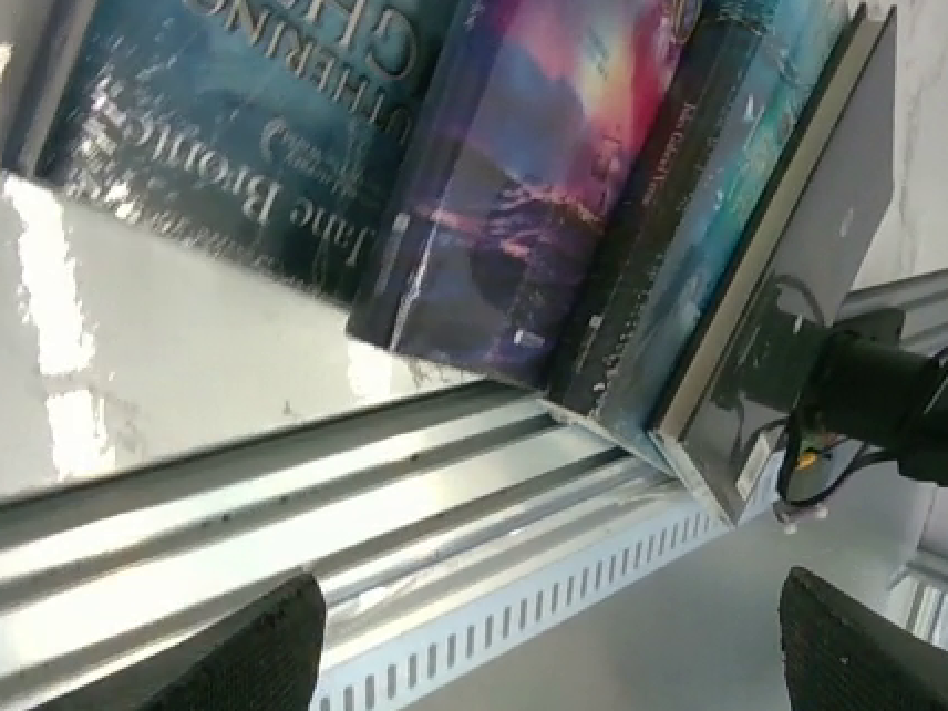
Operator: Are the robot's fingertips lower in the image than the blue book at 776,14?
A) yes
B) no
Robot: A
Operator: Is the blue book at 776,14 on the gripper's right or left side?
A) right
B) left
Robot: A
